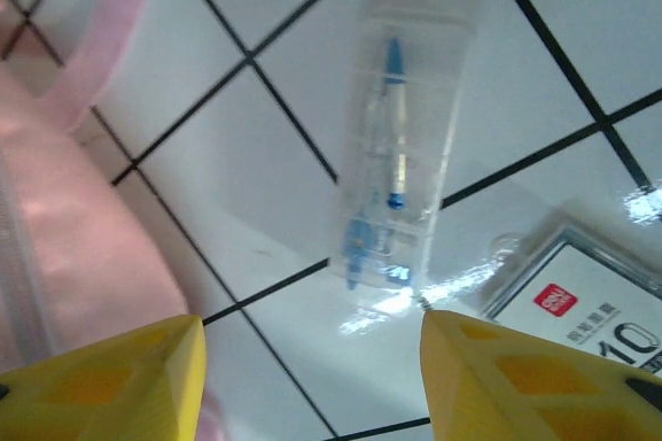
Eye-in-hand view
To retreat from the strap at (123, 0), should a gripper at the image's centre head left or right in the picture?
right

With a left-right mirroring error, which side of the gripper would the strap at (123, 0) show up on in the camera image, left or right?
right

